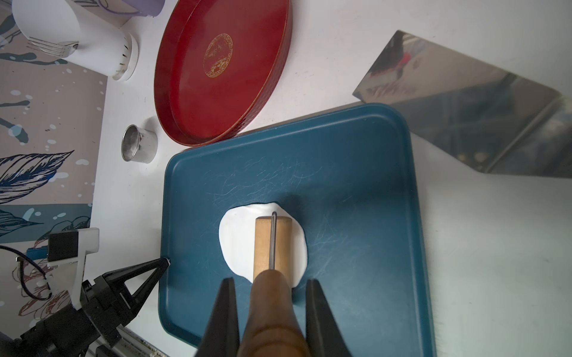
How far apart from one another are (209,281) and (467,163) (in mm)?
328

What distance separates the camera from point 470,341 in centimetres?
15.5

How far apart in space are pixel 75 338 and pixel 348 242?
340mm

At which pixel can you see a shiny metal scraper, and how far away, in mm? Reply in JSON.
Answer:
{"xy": [464, 108], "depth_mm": 171}

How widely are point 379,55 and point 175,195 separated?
0.362m

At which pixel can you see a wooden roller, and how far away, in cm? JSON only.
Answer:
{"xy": [262, 244], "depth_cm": 18.9}

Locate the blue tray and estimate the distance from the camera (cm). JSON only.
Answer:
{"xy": [355, 186], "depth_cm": 20.5}

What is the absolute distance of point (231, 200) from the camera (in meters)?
0.287

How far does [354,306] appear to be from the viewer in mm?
194

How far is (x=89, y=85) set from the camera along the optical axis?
0.610 metres

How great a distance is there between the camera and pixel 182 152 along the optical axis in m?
0.344

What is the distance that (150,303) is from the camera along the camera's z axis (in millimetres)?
369

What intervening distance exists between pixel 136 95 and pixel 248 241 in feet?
1.525

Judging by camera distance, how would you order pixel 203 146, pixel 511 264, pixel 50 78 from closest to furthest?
pixel 511 264, pixel 203 146, pixel 50 78

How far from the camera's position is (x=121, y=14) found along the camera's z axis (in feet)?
1.486

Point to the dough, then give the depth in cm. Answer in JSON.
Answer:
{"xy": [236, 241], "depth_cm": 27.1}

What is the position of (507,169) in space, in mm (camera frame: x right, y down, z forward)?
(170, -5, 154)

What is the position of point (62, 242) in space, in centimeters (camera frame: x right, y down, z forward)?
(-26.8, 7.3, 23.8)

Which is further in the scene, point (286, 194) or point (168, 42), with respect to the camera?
point (168, 42)

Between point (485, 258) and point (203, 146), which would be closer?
point (485, 258)

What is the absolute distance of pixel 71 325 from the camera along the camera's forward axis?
24.2cm
